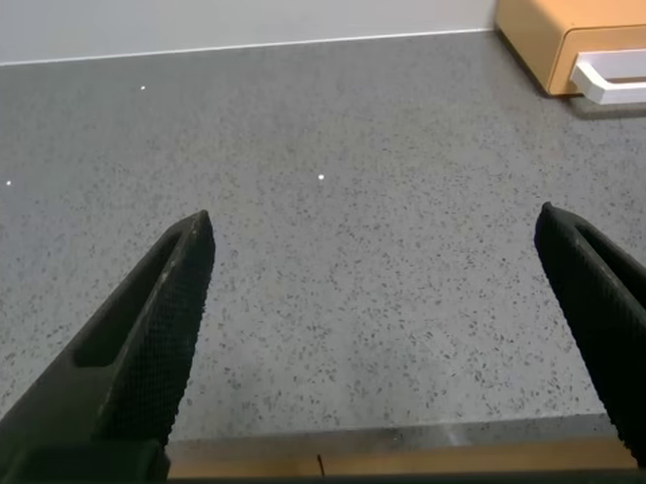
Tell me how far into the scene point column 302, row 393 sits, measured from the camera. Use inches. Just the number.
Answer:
10.4
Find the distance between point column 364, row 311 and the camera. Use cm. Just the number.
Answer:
30.3
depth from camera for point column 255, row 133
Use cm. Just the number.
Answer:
46.7
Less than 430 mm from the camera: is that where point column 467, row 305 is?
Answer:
Yes
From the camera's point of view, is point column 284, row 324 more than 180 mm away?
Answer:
Yes
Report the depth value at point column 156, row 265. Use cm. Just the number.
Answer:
9.6
